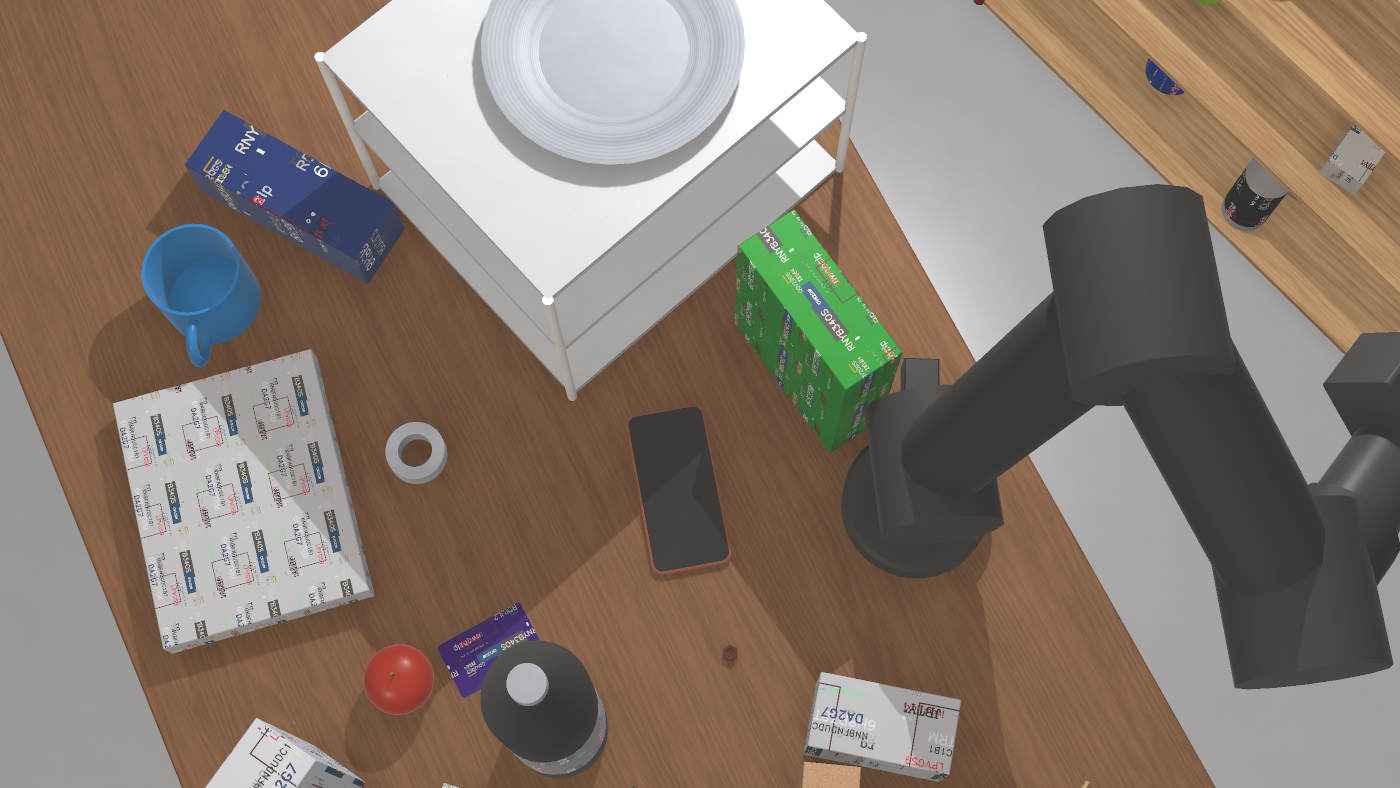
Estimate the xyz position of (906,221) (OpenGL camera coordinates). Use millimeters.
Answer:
(286, 239, -2493)

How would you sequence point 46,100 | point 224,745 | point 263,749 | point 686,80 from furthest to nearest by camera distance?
1. point 46,100
2. point 224,745
3. point 686,80
4. point 263,749

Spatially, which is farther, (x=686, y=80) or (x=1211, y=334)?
(x=686, y=80)

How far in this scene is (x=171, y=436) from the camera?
168.0 cm

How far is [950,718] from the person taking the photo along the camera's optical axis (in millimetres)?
1557

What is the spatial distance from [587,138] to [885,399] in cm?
33.2

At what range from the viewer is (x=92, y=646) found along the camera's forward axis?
2.329 metres

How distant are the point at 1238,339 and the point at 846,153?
0.919 m

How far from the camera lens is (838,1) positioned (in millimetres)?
2592

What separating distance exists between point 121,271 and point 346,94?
0.928 ft

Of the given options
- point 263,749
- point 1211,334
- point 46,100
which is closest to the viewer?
point 1211,334

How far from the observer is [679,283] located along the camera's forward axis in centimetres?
174.6

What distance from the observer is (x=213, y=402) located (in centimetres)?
169.0

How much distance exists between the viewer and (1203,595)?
7.680ft

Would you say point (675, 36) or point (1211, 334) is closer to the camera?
point (1211, 334)

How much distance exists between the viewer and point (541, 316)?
62.85 inches

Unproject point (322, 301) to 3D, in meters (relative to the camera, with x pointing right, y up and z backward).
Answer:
(-0.367, 0.090, -1.751)

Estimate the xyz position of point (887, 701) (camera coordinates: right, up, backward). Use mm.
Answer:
(163, -267, -1561)

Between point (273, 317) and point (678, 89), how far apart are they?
497mm

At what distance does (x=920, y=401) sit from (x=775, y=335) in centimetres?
17.2

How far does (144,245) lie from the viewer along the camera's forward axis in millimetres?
1769

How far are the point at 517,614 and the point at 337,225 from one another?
40.4 centimetres
